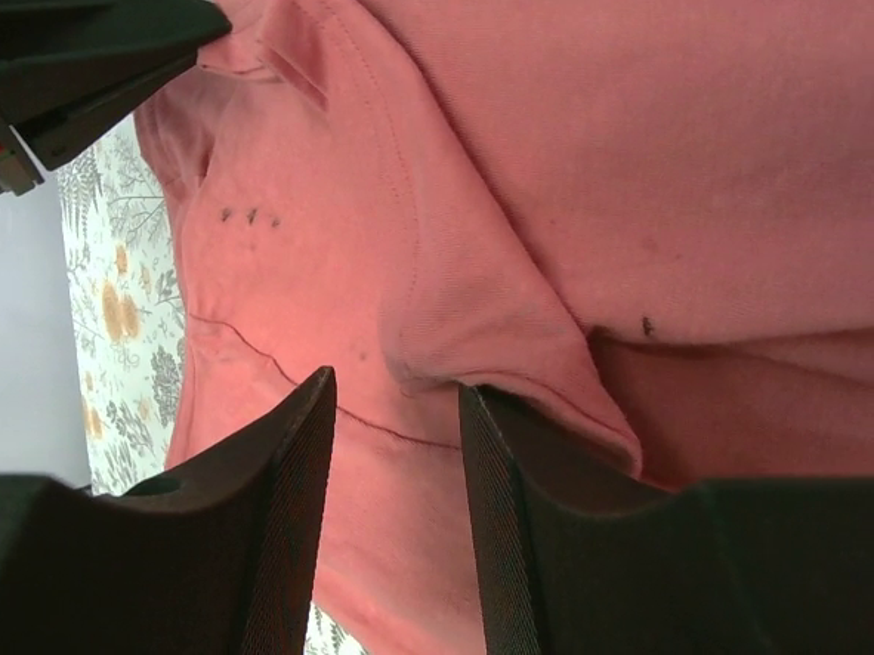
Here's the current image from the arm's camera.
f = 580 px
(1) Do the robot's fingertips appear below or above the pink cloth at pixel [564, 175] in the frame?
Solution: The robot's fingertips appear below the pink cloth at pixel [564, 175] in the frame.
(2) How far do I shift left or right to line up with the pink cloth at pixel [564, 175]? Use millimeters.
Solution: Approximately 39 mm to the right.
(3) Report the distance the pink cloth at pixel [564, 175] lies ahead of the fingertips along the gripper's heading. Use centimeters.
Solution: 3.0 cm or so.
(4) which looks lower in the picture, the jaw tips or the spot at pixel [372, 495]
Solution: In the picture, the spot at pixel [372, 495] appears lower than the jaw tips.
